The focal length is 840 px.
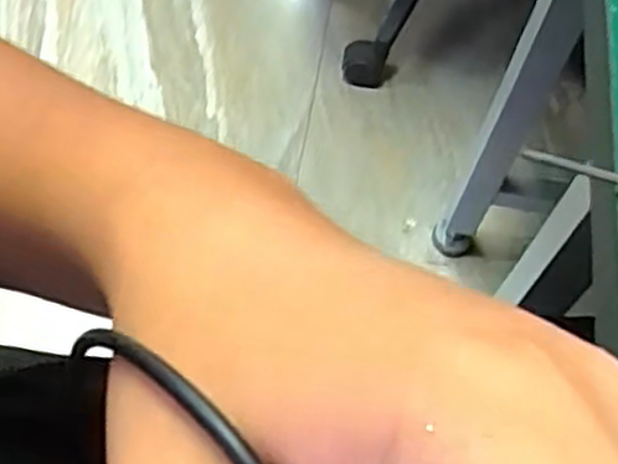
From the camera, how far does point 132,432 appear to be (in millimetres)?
133

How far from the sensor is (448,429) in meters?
0.103

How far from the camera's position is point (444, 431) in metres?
0.104

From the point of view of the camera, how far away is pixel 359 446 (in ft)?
0.360

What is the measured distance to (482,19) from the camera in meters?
1.447
